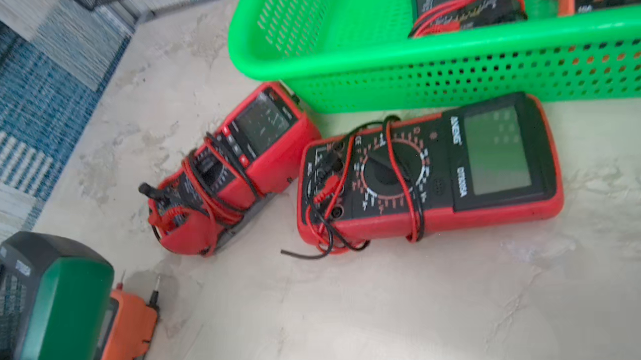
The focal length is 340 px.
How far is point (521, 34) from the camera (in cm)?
18.4
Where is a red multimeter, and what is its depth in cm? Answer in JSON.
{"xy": [242, 167], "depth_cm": 30.0}
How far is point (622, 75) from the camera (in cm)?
21.2
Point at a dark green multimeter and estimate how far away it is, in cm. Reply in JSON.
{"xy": [49, 286], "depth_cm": 13.4}
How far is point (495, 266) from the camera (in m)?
0.235
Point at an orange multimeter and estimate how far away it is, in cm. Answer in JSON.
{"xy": [129, 322], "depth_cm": 31.4}
